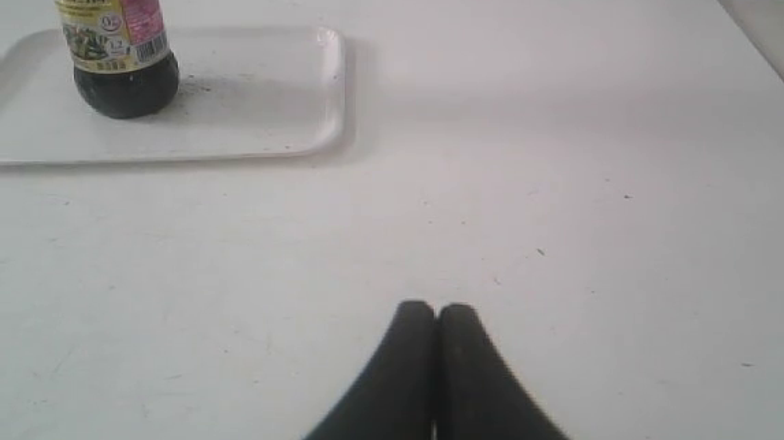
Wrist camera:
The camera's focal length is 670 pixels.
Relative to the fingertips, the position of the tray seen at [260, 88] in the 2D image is higher.
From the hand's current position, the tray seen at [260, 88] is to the left.
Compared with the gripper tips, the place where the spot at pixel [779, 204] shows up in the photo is higher.
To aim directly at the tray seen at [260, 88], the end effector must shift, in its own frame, down.
